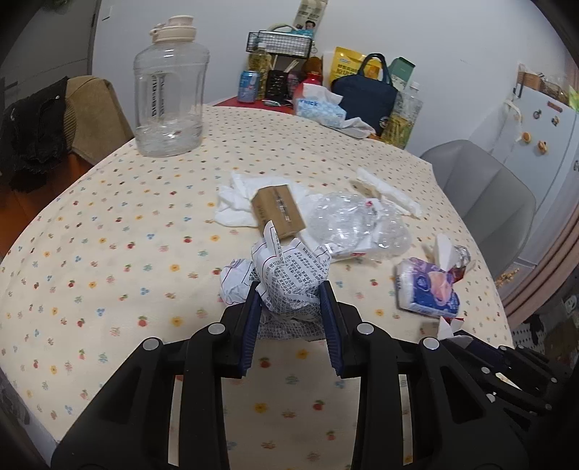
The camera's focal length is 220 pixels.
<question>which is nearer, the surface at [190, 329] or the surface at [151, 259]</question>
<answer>The surface at [190, 329].</answer>
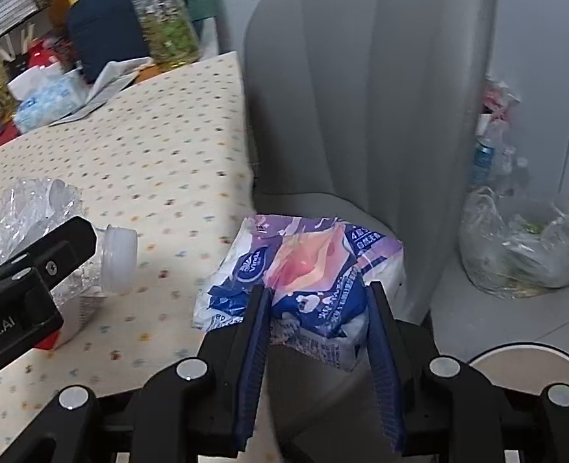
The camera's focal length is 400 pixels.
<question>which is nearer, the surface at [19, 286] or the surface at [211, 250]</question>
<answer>The surface at [19, 286].</answer>
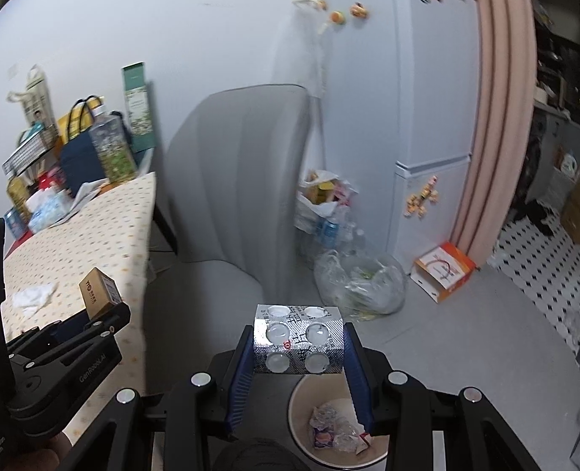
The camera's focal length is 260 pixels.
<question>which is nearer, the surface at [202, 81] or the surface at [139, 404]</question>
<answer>The surface at [139, 404].</answer>
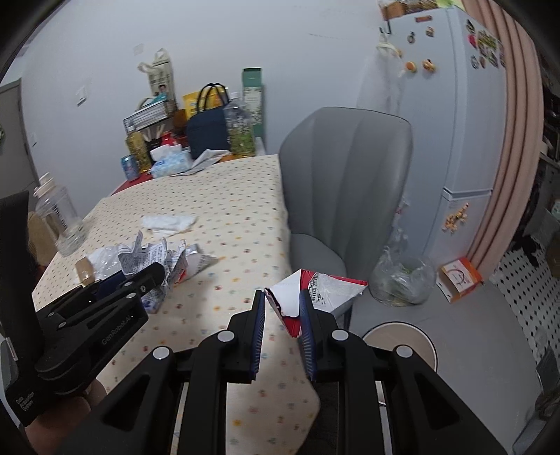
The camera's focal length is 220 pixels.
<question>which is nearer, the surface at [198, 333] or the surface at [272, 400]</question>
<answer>The surface at [272, 400].</answer>
